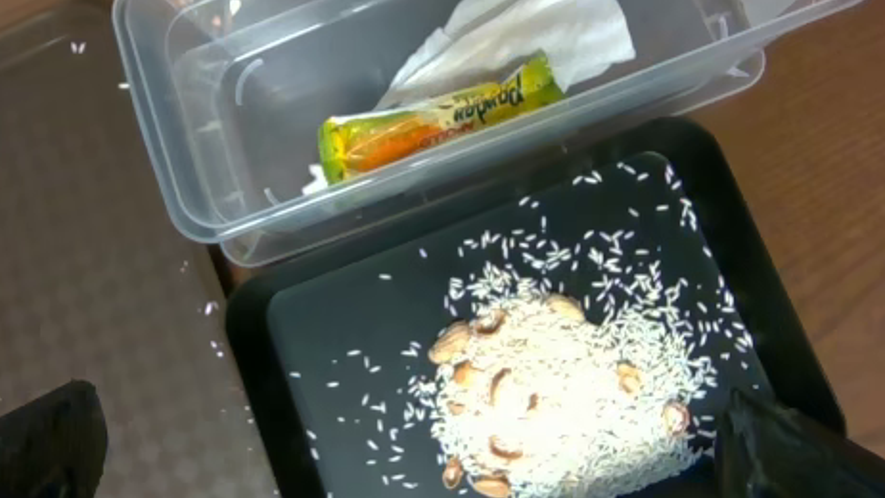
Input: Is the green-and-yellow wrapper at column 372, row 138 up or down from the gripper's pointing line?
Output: down
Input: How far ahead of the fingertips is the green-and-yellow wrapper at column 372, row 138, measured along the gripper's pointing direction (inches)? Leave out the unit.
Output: 9.6
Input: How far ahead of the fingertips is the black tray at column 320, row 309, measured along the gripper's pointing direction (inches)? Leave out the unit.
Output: 9.0
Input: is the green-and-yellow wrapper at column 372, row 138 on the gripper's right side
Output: no
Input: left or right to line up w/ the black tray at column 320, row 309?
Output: left
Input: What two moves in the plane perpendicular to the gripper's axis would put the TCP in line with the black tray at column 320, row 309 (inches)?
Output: 1.9 left / 5.0 down
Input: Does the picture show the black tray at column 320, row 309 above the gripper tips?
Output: yes
